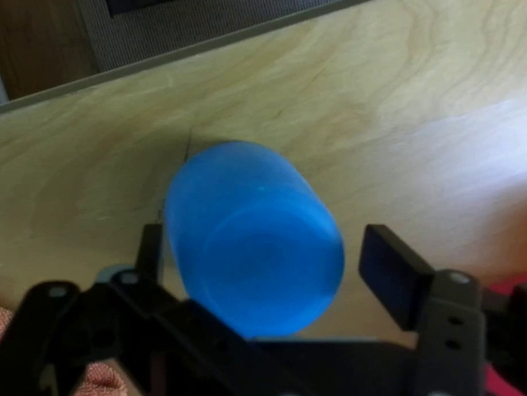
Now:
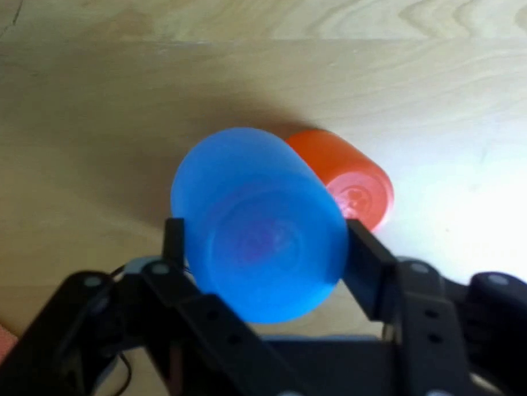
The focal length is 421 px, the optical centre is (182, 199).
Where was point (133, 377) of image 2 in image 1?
out of view
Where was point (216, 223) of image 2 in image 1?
moved
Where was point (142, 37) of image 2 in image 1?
[364, 135]
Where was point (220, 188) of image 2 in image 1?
moved
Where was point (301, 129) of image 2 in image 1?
out of view
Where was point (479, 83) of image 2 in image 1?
out of view
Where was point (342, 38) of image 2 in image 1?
out of view
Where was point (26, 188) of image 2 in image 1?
hidden
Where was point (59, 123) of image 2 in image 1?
hidden
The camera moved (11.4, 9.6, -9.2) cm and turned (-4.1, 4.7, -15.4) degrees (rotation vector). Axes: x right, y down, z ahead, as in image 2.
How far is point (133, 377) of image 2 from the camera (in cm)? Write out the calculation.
Match in image 1: out of view, so can't triangulate
Depth by eye ≈ 39.5 cm
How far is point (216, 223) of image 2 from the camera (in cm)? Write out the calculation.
Match in image 1: it moved, so can't triangulate
Depth by eye ≈ 14.9 cm
